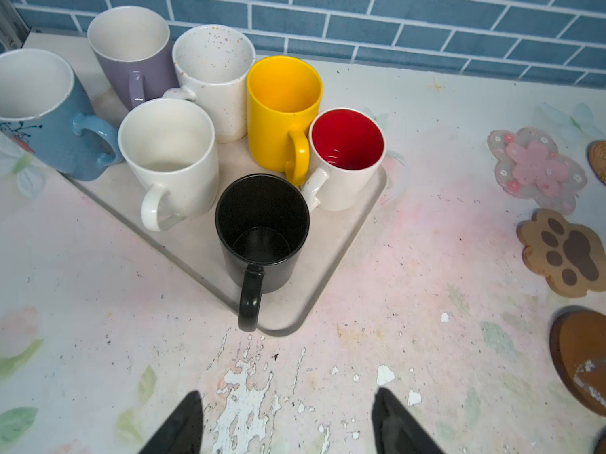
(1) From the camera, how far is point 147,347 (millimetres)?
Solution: 262 mm
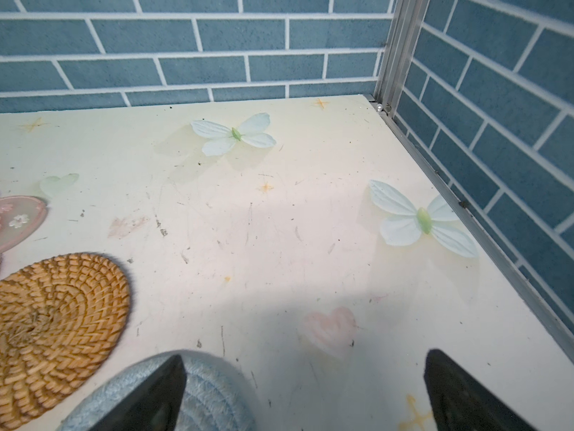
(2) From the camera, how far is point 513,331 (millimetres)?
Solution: 166 mm
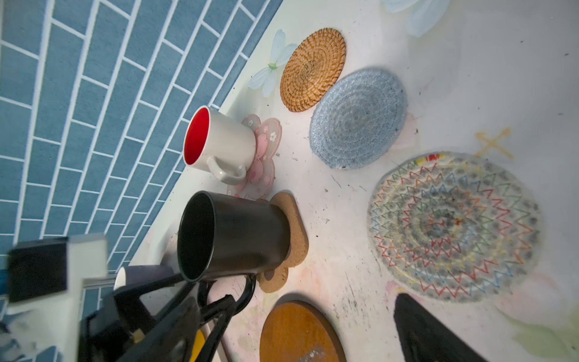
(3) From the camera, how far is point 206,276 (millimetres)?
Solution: 181 mm
